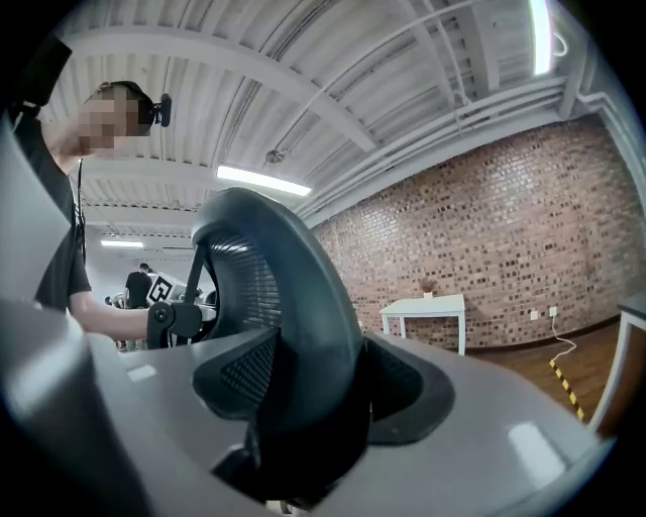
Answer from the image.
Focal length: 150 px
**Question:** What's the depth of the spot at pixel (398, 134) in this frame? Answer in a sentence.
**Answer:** The depth is 190 cm.

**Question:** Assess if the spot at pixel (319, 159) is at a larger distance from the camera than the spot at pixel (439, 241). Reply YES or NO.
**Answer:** YES.

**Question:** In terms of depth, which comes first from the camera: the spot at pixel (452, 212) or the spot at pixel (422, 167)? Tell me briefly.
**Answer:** The spot at pixel (452, 212), it seems.

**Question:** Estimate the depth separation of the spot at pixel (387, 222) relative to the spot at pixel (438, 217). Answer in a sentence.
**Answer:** I'd say 66 cm.

